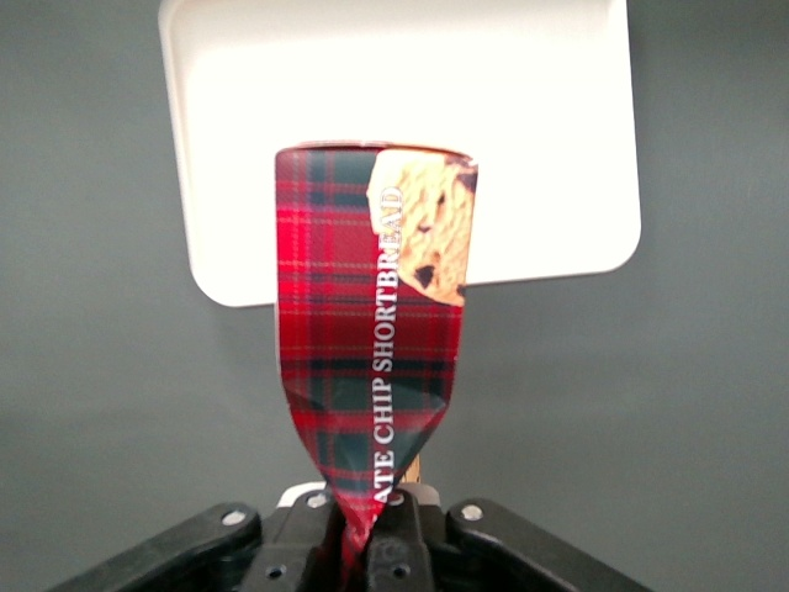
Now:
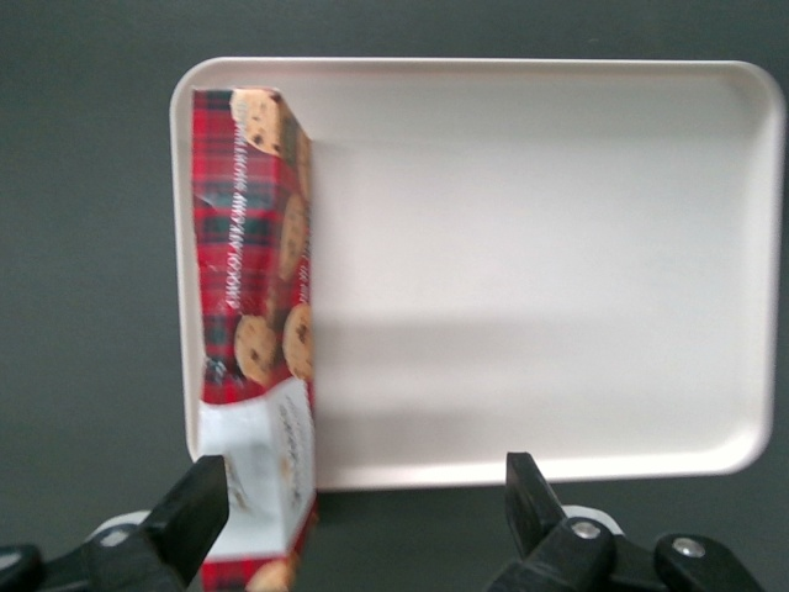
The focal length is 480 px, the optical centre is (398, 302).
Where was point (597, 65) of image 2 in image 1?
out of view
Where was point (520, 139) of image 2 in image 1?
out of view
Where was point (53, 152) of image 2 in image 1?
[41, 30]
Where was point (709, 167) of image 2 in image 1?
out of view
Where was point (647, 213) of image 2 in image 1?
[503, 35]
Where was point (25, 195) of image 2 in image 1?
[25, 66]
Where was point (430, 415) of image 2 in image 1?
hidden
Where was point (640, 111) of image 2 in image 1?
out of view
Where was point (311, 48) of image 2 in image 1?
out of view
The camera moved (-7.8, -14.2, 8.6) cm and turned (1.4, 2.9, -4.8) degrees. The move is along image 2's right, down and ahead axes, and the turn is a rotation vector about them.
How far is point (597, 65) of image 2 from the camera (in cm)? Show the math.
Same point in image 1: out of view, so can't triangulate
Depth by eye: about 29.6 cm
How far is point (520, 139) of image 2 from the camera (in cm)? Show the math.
Same point in image 1: out of view, so can't triangulate
Depth by eye: about 29.9 cm
